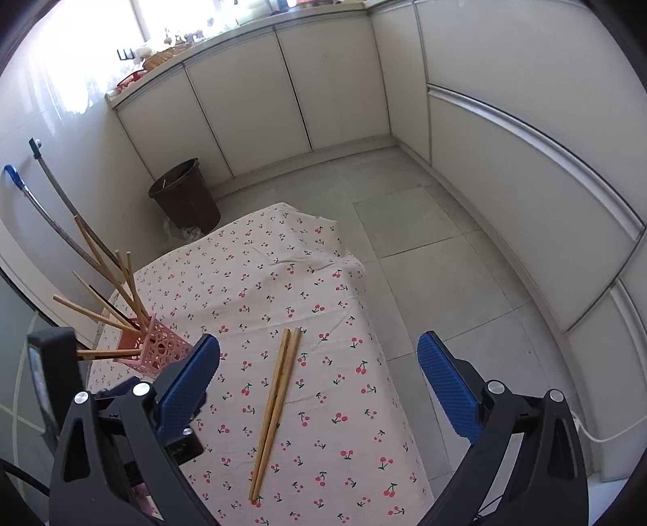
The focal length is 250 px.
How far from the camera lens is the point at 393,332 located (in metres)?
0.559

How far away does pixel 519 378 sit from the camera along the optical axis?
1.266 ft

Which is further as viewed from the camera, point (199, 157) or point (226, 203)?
point (226, 203)

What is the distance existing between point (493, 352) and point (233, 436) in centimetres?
54.9

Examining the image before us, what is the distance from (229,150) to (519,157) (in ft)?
3.633

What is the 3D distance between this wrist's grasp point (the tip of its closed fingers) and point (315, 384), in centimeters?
17.9

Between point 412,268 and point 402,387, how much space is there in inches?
12.92

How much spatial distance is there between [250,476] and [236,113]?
1171mm

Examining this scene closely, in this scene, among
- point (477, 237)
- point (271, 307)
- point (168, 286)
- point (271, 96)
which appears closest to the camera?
point (271, 307)

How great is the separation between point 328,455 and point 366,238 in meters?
0.652

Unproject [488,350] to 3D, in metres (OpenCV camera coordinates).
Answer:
(0.393, 0.193, 0.458)

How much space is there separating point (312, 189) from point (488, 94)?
0.798 m

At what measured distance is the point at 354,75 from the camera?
2.738 feet

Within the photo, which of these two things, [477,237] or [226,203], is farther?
[226,203]

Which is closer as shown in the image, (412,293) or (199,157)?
(412,293)

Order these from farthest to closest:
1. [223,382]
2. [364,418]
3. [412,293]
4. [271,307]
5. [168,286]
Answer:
[412,293]
[168,286]
[271,307]
[223,382]
[364,418]

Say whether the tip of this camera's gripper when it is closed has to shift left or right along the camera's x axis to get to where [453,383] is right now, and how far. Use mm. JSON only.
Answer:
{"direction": "right", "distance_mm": 48}

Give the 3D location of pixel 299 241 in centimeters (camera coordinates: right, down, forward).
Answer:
(-3.5, -4.5, 43.9)

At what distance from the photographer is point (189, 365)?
0.267 feet

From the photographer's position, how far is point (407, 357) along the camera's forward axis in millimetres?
511

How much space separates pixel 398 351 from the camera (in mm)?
526

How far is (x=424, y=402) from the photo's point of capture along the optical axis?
434mm

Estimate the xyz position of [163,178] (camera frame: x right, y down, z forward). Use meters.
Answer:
(-0.709, -0.405, 0.924)

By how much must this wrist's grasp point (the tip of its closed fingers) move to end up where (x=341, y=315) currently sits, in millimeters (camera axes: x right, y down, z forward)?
(30, 28, 201)

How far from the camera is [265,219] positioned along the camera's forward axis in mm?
500

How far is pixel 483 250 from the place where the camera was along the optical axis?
63.2cm

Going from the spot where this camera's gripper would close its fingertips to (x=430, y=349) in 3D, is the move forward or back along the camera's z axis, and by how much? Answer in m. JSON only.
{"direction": "back", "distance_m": 0.033}
